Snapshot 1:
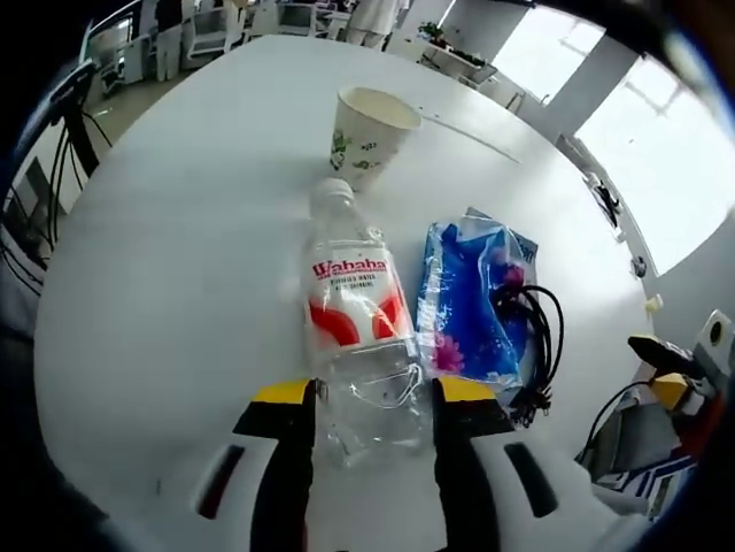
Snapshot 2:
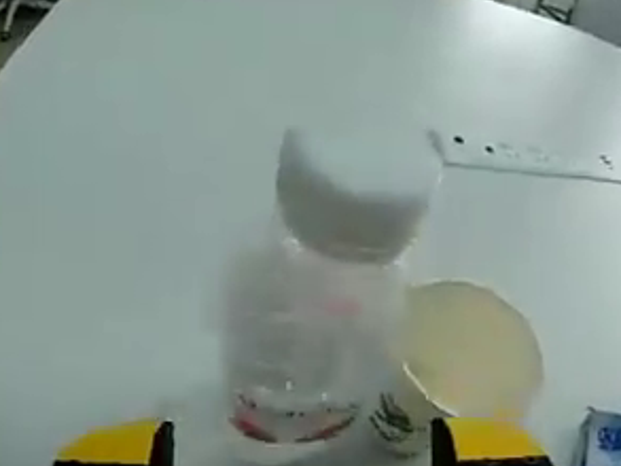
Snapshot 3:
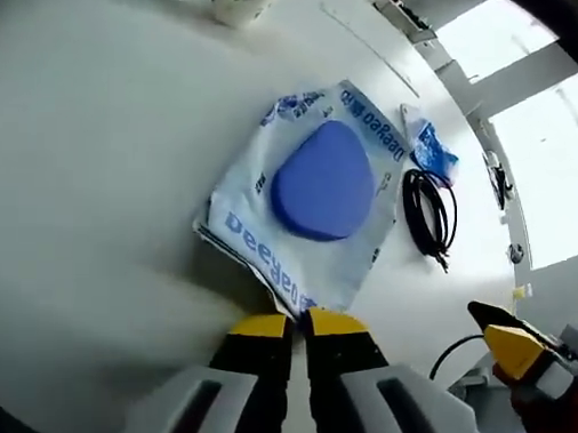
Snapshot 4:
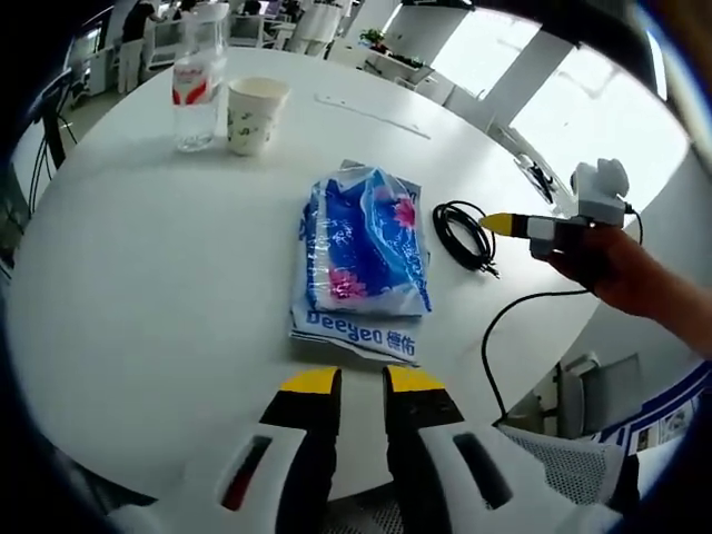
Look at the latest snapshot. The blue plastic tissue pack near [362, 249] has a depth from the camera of 188 mm.
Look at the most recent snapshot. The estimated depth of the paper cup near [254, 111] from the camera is 174 mm.
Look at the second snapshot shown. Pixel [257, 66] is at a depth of 443 mm.
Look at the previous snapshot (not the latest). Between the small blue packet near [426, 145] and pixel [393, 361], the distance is 291 mm.
